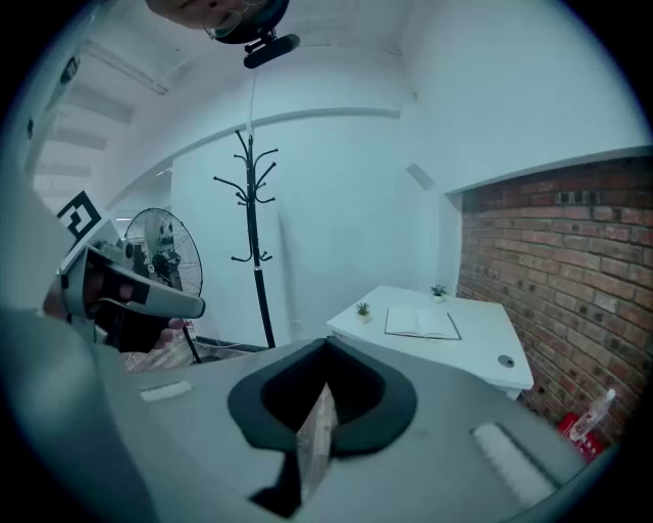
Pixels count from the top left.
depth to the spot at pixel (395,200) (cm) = 108.1
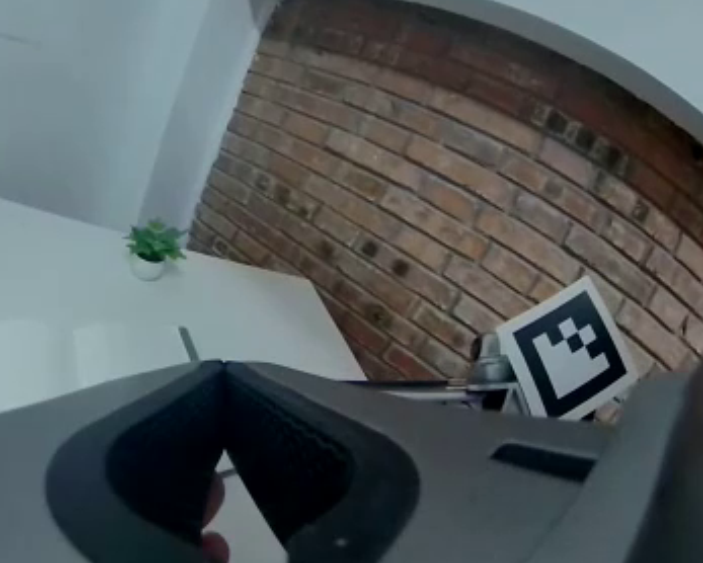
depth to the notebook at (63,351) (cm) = 24.9
